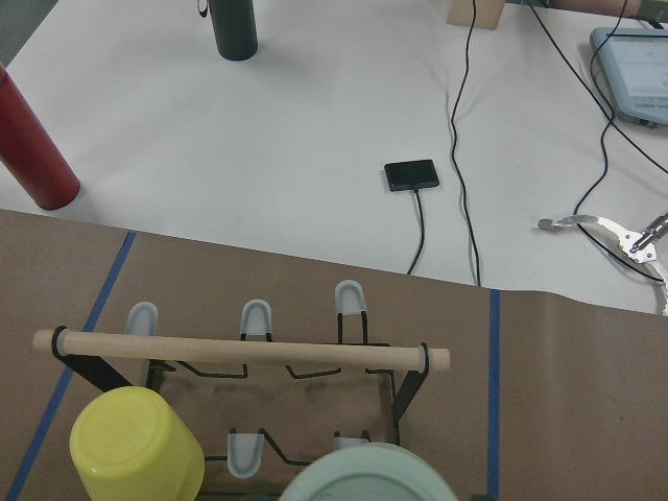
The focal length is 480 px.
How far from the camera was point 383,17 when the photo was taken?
0.910 metres

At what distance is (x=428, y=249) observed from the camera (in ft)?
2.144

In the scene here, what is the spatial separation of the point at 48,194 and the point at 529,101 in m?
0.745

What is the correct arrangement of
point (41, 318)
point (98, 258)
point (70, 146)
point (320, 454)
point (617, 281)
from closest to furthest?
point (320, 454), point (41, 318), point (98, 258), point (617, 281), point (70, 146)

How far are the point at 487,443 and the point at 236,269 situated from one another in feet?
0.974

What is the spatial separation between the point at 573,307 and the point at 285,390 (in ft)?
0.997

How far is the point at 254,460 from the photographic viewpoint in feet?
0.927

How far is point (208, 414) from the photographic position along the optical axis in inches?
17.30

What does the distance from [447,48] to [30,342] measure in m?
0.784

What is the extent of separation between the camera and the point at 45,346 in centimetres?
29.1

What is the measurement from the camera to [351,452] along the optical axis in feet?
0.924

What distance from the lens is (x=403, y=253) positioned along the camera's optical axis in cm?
64.9

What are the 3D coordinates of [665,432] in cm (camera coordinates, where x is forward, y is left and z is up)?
(44.0, -30.3, -16.5)

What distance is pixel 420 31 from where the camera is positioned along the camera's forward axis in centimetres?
89.1

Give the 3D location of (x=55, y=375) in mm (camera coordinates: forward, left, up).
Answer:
(455, 262, -116)

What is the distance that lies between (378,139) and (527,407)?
45.4 centimetres

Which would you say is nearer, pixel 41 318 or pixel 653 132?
pixel 41 318

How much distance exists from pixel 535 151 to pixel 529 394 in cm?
43.3

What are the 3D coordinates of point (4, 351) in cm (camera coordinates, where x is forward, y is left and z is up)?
(46.6, 31.8, -9.5)

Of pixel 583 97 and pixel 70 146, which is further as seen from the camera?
pixel 583 97

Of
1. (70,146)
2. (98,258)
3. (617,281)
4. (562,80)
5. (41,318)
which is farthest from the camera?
(562,80)

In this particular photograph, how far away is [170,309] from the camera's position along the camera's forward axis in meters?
0.492

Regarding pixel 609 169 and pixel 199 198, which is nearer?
pixel 199 198
